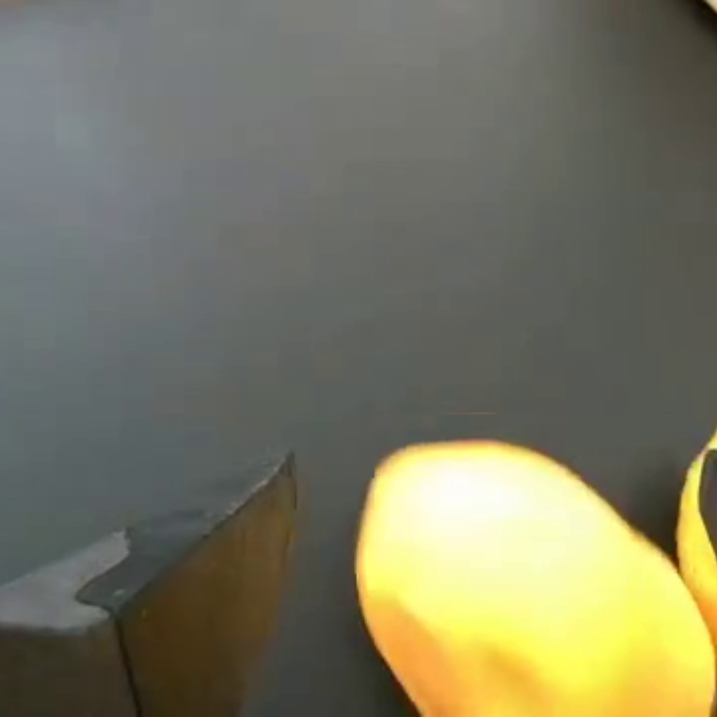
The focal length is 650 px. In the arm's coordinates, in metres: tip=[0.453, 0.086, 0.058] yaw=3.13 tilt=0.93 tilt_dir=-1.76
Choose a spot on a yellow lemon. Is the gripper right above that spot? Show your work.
Yellow lemon: pixel (524, 530)
Spot straight below the gripper: (475, 511)
Error right in the image ≈ 0.009 m
Error up in the image ≈ -0.004 m
Image right, in the arm's axes = (cos(yaw), sin(yaw)) = (cos(3.13), sin(3.13)) = (-1.000, 0.012)
Image up, in the arm's axes = (-sin(yaw), cos(yaw)) = (-0.012, -1.000)
Move = error right · image right + error up · image up = 0.009 · (-1.000, 0.012) + (-0.004) · (-0.012, -1.000) = (-0.009, 0.004) m
Goal = tip + move = (0.453, 0.086) + (-0.009, 0.004) = (0.444, 0.090) m
Distance to move = √((-0.009)² + 0.004²) = 0.010 m
Lined up (within 0.02 m)? 0.010 < 0.02, so yes
